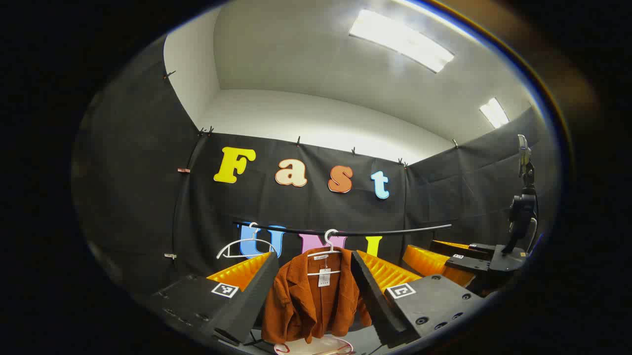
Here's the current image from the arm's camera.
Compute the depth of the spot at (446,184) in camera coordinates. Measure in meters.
0.87

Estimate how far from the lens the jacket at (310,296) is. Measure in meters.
0.38

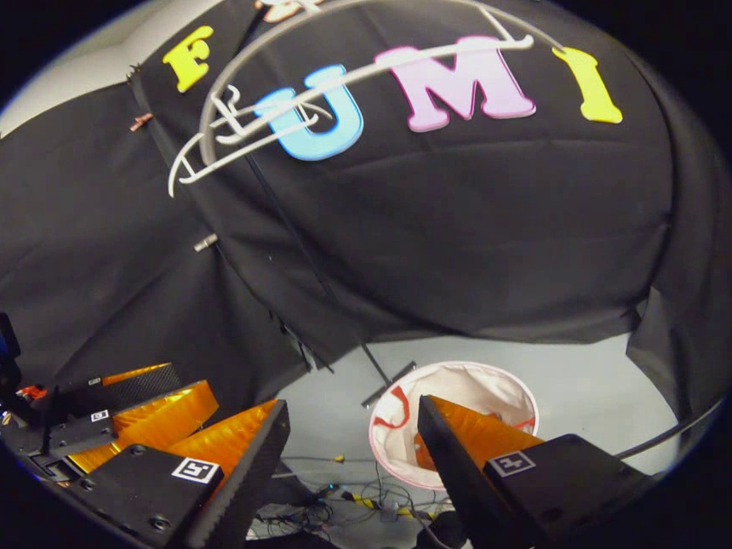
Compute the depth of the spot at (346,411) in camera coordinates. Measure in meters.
1.21

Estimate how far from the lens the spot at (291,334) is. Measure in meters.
1.39

